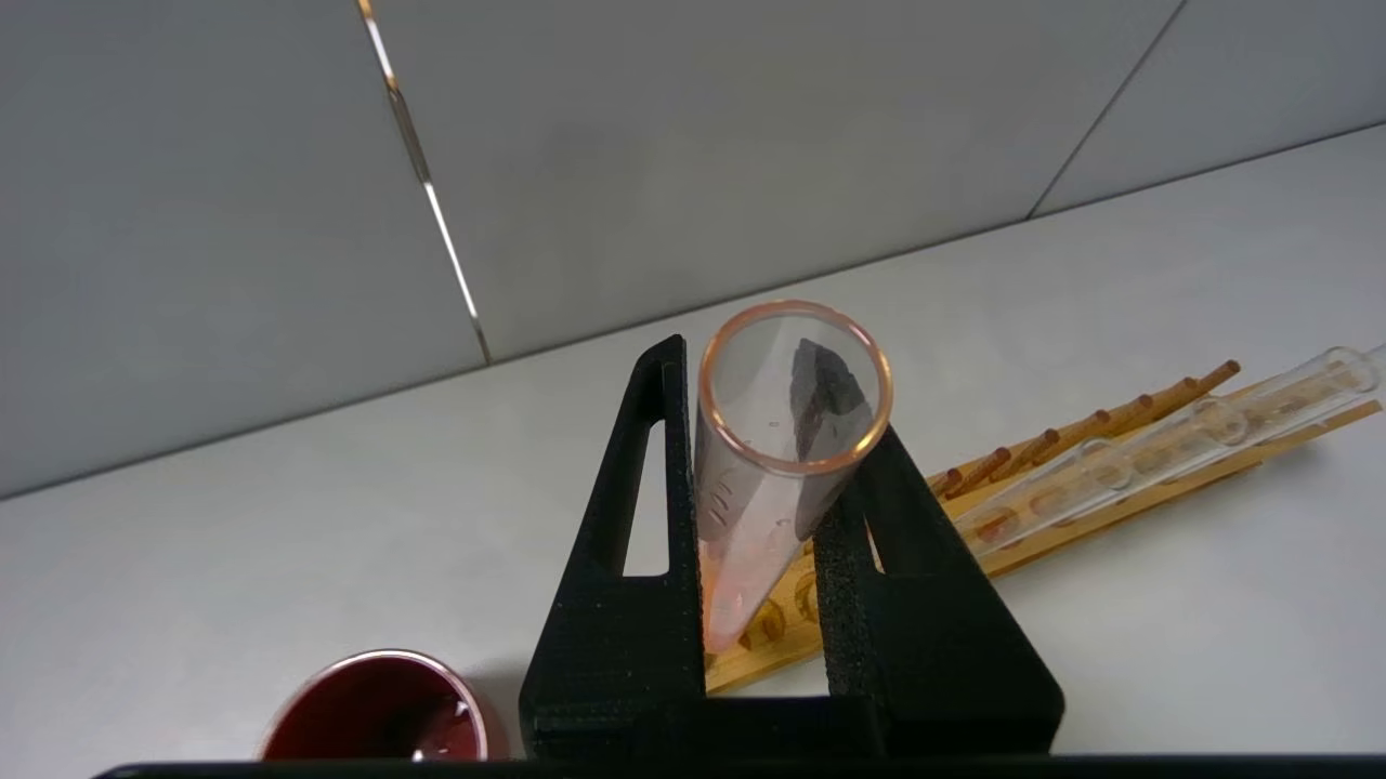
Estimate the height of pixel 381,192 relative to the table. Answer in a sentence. Measured up from the table, pixel 381,192 is at 154 millimeters.
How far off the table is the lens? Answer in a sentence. The lens's height over the table is 381 millimeters.
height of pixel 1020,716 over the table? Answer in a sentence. Measured up from the table, pixel 1020,716 is at 310 millimeters.
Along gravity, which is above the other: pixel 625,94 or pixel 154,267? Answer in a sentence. Of pixel 625,94 and pixel 154,267, pixel 625,94 is higher.
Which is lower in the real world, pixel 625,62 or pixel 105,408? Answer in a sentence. Of pixel 625,62 and pixel 105,408, pixel 105,408 is lower.
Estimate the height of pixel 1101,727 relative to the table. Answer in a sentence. Measured up from the table, pixel 1101,727 is at 0 millimeters.
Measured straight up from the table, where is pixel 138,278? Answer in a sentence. Pixel 138,278 is 137 millimeters above the table.
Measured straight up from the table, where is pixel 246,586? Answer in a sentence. Pixel 246,586 is 0 millimeters above the table.
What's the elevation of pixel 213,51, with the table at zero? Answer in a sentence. Pixel 213,51 is 226 millimeters above the table.
